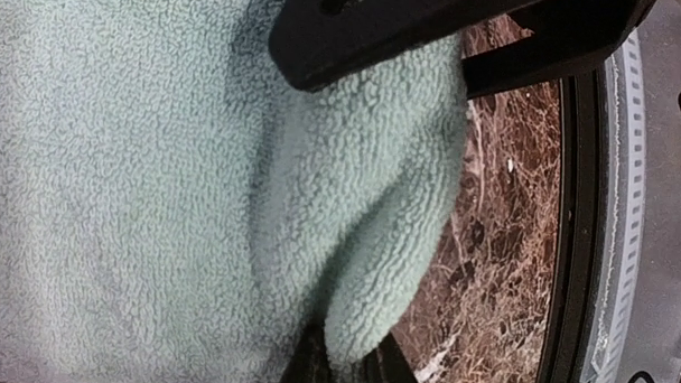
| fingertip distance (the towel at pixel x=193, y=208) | 5.3 centimetres. |
